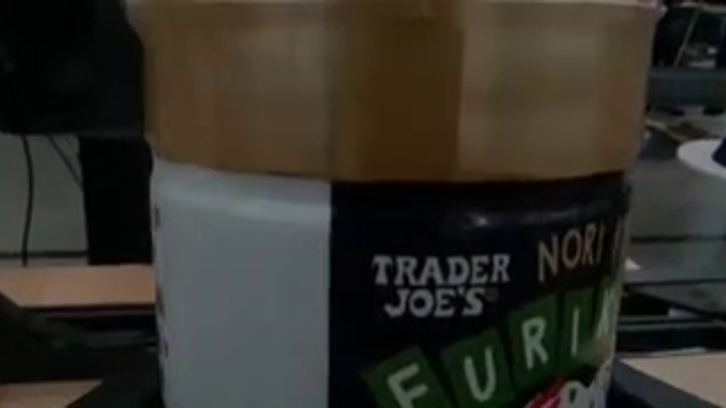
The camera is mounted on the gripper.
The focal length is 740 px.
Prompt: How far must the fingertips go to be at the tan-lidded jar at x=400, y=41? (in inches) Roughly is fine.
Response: Approximately 2 inches.

